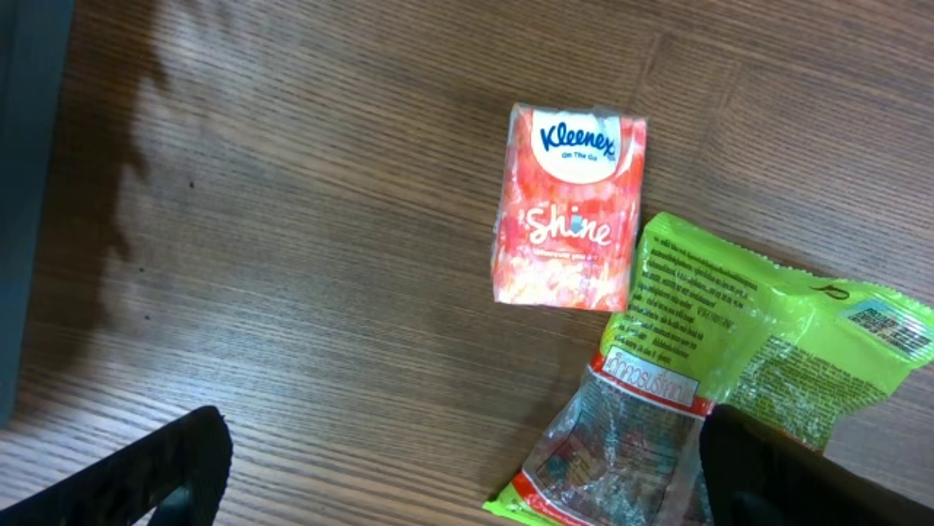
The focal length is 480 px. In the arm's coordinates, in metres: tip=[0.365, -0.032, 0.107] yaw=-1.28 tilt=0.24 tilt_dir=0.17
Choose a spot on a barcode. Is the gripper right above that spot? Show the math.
Barcode: pixel (899, 335)
Spot straight below the gripper: (458, 281)
Offset right in the image ≈ 0.192 m
Offset up in the image ≈ -0.019 m
Image right, in the arm's axes = (cos(yaw), sin(yaw)) = (cos(-1.28), sin(-1.28)) = (0.287, -0.958)
Image up, in the arm's axes = (-sin(yaw), cos(yaw)) = (0.958, 0.287)
Move = offset right · image right + offset up · image up = 0.192 · (0.287, -0.958) + (-0.019) · (0.958, 0.287) = (0.037, -0.189) m
Target = tip + move = (0.365, -0.032) + (0.037, -0.189) = (0.402, -0.221) m
Length of the move = √(0.037² + (-0.189)²) = 0.193 m
Lined up (within 0.02 m)? 0.193 ≥ 0.02, so no
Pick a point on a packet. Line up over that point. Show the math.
Packet: pixel (575, 151)
Spot straight below the gripper: (458, 281)
Offset right in the image ≈ 0.042 m
Offset up in the image ≈ 0.056 m
Image right, in the arm's axes = (cos(yaw), sin(yaw)) = (cos(-1.28), sin(-1.28)) = (0.287, -0.958)
Image up, in the arm's axes = (-sin(yaw), cos(yaw)) = (0.958, 0.287)
Move = offset right · image right + offset up · image up = 0.042 · (0.287, -0.958) + 0.056 · (0.958, 0.287) = (0.066, -0.024) m
Target = tip + move = (0.365, -0.032) + (0.066, -0.024) = (0.431, -0.056) m
Length of the move = √(0.066² + (-0.024)²) = 0.070 m
Lined up to begin with (within 0.02 m)? 0.070 ≥ 0.02, so no
